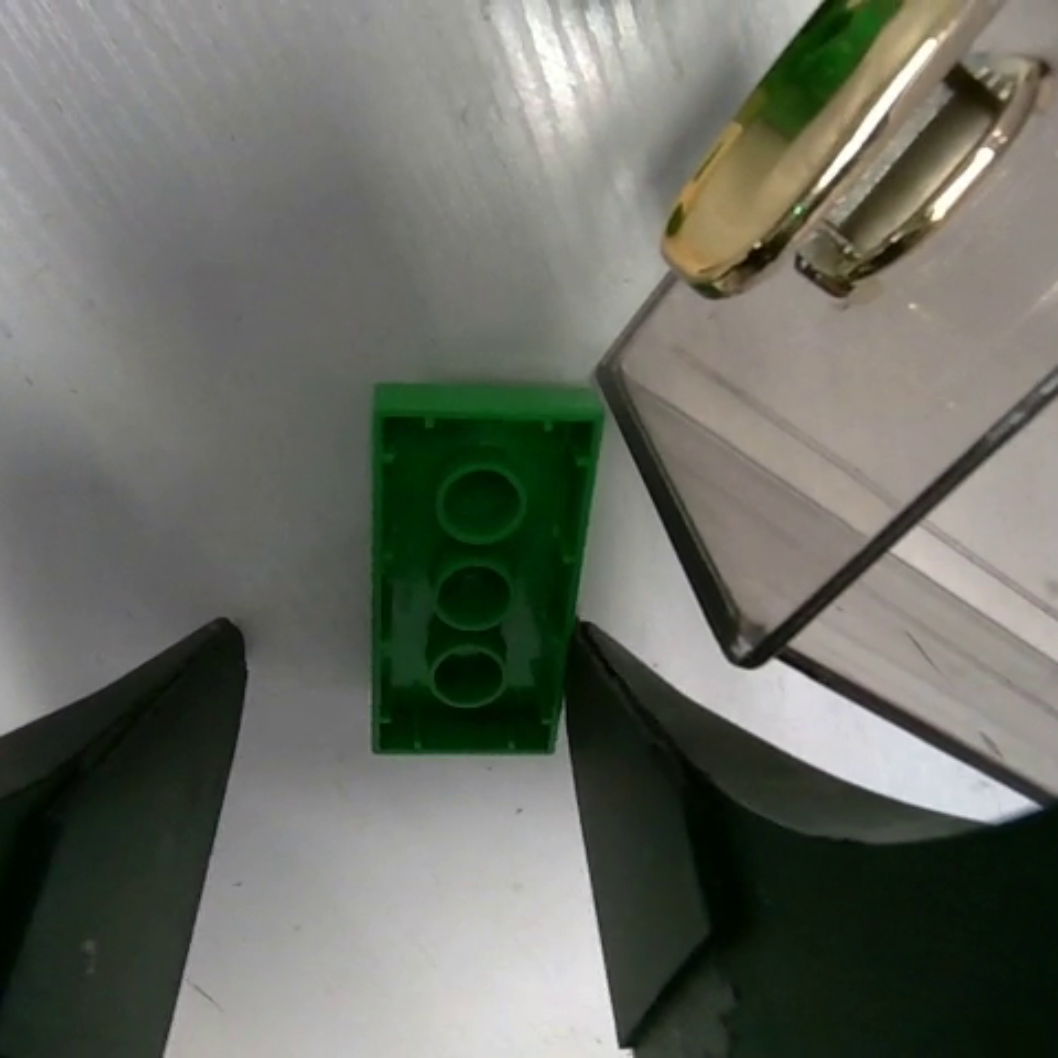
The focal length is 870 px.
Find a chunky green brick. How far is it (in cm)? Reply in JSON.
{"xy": [486, 468], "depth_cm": 12.0}
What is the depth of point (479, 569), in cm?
13.2
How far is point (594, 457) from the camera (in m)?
0.118
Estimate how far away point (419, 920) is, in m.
0.193
